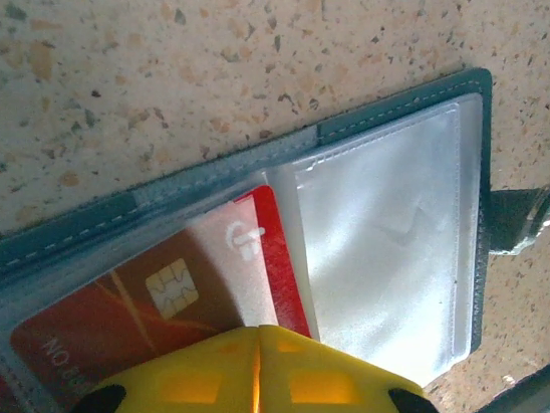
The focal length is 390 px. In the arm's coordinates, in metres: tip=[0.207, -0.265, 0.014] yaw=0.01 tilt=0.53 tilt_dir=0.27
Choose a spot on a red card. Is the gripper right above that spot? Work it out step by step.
Red card: pixel (160, 302)
Going straight down, the gripper lands at: (241, 329)
Offset right in the image: about -0.021 m
Offset up in the image: about 0.018 m
Image right, in the arm's axes = (cos(yaw), sin(yaw)) = (cos(0.01), sin(0.01)) = (1.000, 0.010)
Image up, in the arm's axes = (-sin(yaw), cos(yaw)) = (-0.010, 1.000)
Move = offset right * image right + offset up * image up = -0.021 * (1.000, 0.010) + 0.018 * (-0.010, 1.000) = (-0.021, 0.018) m
Target = tip + move = (0.207, -0.265) + (-0.021, 0.018) = (0.186, -0.247) m
Distance to move = sqrt((-0.021)^2 + 0.018^2) = 0.028 m
Lined up (within 0.02 m)? 0.028 >= 0.02, so no
